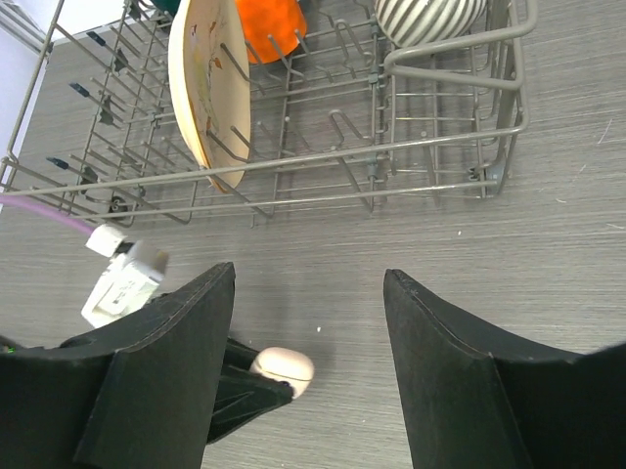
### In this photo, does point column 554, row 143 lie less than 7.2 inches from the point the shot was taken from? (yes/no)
no

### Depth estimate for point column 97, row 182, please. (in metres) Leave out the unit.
0.486

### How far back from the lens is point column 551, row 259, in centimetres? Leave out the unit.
34.5

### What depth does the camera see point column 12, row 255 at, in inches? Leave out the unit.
23.4

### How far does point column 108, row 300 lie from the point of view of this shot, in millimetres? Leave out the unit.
234

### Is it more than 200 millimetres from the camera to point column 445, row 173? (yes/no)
yes

